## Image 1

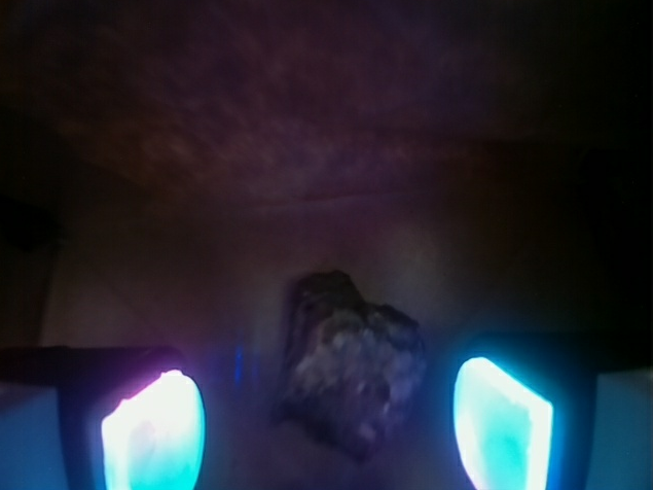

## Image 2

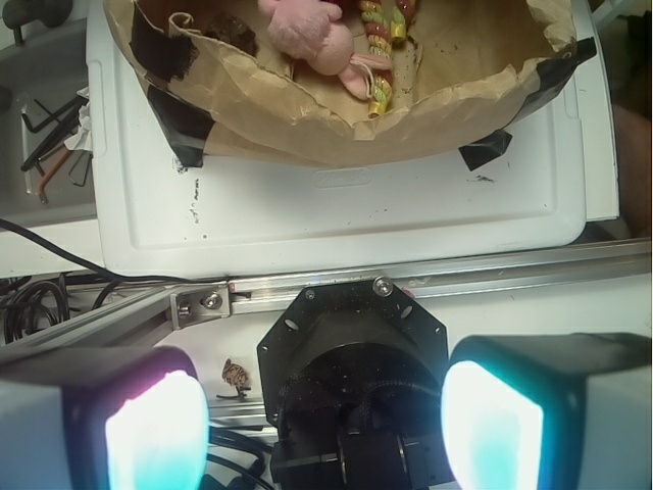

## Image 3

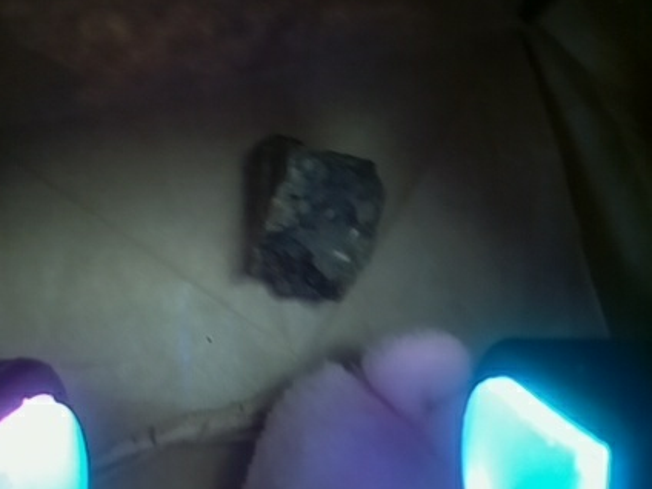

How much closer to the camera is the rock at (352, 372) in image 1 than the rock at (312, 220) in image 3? 50 millimetres.
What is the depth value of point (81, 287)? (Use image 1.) Approximately 90 millimetres.
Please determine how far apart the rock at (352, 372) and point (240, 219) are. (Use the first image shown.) Approximately 54 millimetres.
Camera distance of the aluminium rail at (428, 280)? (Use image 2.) Approximately 300 millimetres.
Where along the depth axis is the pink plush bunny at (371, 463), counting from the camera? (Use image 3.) Approximately 90 millimetres.
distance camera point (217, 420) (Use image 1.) Approximately 86 millimetres.
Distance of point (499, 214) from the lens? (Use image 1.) Approximately 104 millimetres.
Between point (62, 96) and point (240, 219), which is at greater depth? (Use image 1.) Point (240, 219).
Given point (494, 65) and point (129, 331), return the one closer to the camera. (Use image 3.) Point (129, 331).
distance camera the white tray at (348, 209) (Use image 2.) Approximately 295 millimetres.
